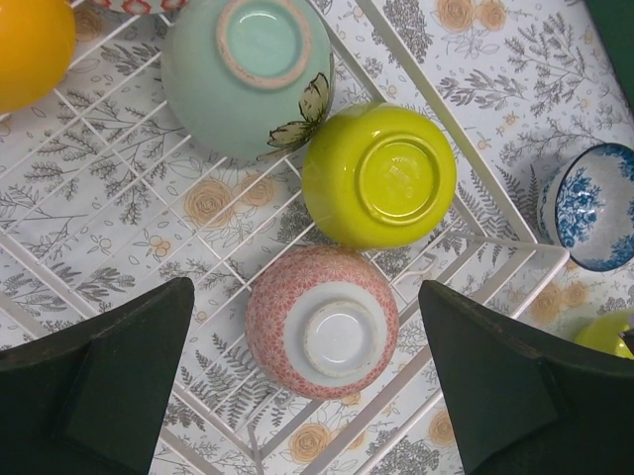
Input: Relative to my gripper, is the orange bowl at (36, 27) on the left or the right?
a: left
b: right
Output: a: left
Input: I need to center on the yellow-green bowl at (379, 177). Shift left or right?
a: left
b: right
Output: b: right
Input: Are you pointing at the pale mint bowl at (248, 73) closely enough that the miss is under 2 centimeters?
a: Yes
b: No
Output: b: No
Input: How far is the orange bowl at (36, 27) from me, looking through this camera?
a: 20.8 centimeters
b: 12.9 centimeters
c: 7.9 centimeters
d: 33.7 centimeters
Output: a: 20.8 centimeters
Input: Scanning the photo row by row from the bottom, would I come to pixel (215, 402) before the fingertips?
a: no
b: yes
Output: b: yes
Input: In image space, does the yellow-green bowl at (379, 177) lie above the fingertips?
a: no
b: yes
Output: b: yes
